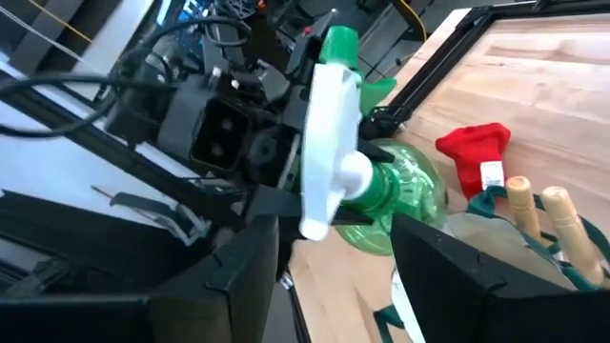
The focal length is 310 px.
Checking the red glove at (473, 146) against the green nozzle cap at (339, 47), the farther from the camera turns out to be the red glove.
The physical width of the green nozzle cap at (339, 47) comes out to 1.4 cm.
